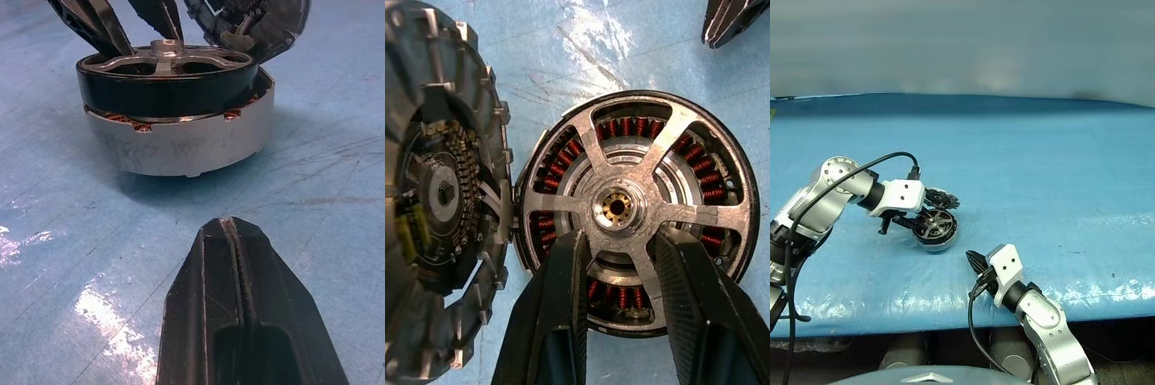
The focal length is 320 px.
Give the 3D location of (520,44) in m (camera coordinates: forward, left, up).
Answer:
(0.174, 0.031, 0.081)

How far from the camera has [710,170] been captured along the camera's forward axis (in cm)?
11.1

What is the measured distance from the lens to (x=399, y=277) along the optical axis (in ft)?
0.23

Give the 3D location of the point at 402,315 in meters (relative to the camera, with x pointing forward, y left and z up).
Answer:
(0.071, 0.039, -0.027)

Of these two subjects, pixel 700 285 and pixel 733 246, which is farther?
pixel 733 246

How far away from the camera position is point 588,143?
0.12 meters

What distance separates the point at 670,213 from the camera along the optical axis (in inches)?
4.06

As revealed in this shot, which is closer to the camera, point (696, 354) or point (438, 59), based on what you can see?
point (696, 354)

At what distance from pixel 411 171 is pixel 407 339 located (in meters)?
0.04

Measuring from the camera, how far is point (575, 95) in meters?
0.16

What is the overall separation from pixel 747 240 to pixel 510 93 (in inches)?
5.32

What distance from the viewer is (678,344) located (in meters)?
0.07

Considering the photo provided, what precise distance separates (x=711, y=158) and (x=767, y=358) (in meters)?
0.07

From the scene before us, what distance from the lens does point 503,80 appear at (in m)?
0.17

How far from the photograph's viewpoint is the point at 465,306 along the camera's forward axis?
96mm

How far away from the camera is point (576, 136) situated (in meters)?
0.12

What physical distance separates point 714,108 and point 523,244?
0.11m

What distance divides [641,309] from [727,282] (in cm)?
4.7

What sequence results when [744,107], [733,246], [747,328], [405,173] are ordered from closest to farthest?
1. [747,328]
2. [405,173]
3. [733,246]
4. [744,107]

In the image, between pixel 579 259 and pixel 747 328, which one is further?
pixel 579 259

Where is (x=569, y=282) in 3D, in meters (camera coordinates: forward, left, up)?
(0.072, 0.002, -0.021)

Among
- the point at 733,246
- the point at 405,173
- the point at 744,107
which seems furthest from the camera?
the point at 744,107

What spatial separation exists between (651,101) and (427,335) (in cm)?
10.0
